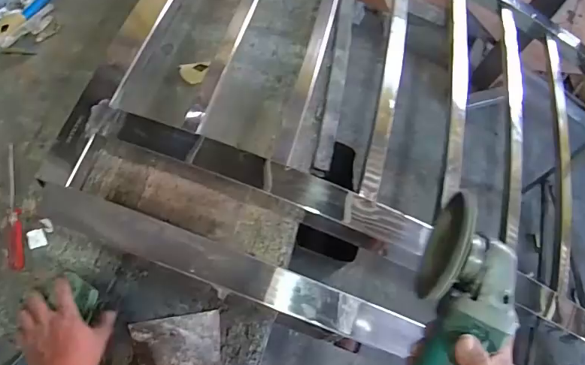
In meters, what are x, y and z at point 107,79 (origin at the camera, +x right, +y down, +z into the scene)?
(-0.253, -0.153, 0.611)

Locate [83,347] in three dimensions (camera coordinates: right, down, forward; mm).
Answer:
(-236, 190, 469)

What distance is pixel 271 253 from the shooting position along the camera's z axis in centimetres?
65.1

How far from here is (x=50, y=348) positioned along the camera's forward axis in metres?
0.44

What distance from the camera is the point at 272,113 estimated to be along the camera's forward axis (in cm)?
72.4

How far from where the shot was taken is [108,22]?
0.75 metres

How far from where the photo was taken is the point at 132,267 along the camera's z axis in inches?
23.65

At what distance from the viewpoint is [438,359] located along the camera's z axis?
1.265ft

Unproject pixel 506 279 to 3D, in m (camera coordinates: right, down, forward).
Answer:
(0.194, 0.074, 0.373)

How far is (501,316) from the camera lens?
1.202 feet

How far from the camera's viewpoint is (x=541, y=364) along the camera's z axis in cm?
130.1

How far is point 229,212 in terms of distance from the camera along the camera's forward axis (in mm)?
656
